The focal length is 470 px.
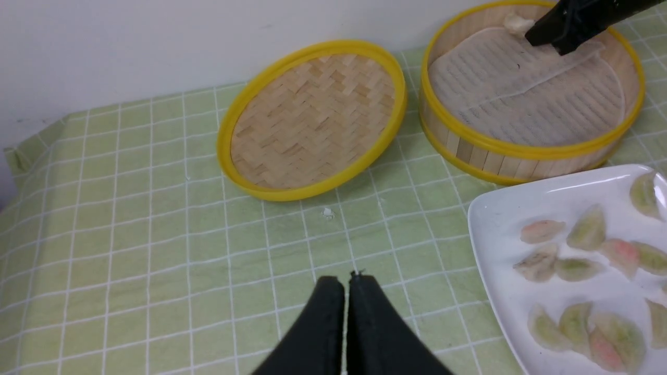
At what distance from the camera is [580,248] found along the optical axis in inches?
20.21

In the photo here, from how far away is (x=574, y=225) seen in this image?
53.1 centimetres

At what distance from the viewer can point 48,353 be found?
516mm

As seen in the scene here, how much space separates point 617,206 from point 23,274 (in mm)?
702

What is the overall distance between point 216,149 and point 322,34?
0.223 metres

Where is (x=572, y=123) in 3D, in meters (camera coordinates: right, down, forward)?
(0.289, -0.085, 0.574)

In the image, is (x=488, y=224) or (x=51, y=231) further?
(x=51, y=231)

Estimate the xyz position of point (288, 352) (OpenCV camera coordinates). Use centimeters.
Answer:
(-0.8, 2.7, 8.0)

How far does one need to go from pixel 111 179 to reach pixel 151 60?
17.6 cm

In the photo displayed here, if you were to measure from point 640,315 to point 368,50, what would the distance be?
1.437 ft

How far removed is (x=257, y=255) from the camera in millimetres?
556

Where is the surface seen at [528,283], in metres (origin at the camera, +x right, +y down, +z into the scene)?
(0.204, 0.095, 0.499)

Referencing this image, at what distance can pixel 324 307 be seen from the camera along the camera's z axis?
0.096 meters

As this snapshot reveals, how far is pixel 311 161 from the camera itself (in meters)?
0.590

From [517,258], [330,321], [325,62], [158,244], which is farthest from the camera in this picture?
[325,62]

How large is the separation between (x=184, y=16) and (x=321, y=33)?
0.603 ft

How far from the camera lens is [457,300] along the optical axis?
1.654 feet

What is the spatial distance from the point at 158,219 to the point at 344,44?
34.2 cm

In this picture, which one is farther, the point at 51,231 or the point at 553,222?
the point at 51,231

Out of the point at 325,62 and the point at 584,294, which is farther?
the point at 325,62

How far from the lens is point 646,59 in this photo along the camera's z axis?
65.9 centimetres

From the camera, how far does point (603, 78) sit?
606mm

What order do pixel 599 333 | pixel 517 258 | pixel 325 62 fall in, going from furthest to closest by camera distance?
pixel 325 62 → pixel 517 258 → pixel 599 333
